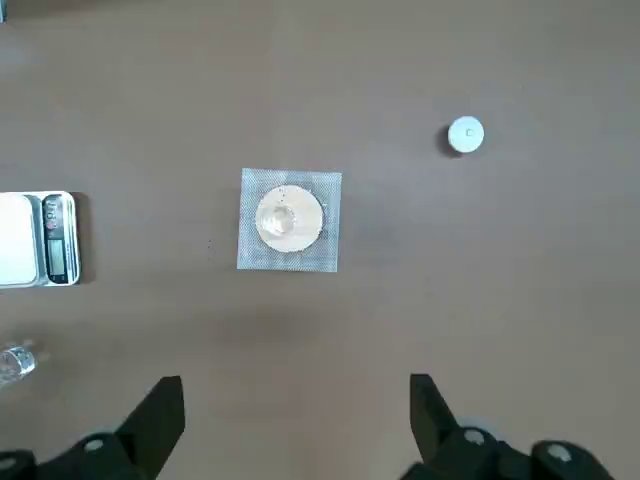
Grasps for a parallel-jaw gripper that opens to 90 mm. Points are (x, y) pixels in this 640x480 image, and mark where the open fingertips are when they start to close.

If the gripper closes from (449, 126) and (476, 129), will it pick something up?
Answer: No

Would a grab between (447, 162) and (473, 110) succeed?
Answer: Yes

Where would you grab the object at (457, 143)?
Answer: [[449, 117], [473, 157]]

